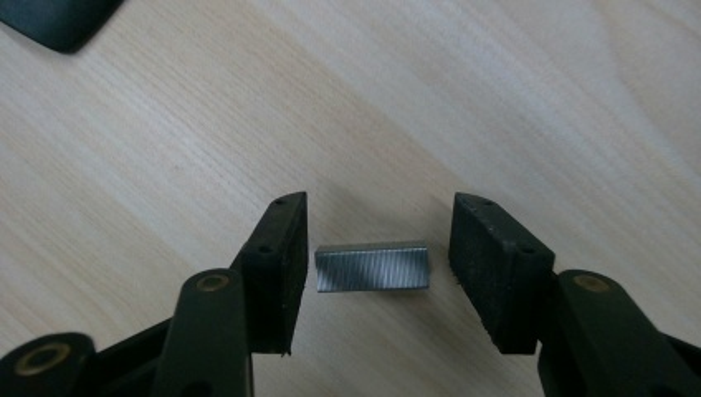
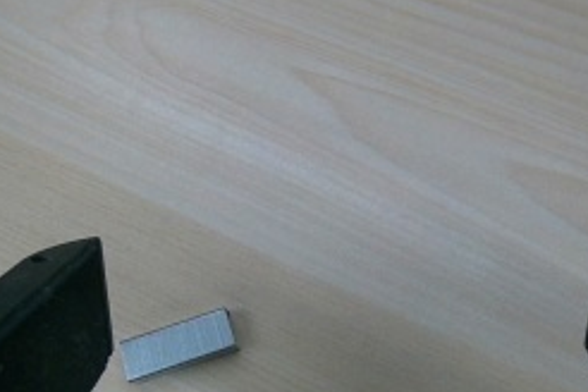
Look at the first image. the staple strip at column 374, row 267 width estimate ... 1.4 cm
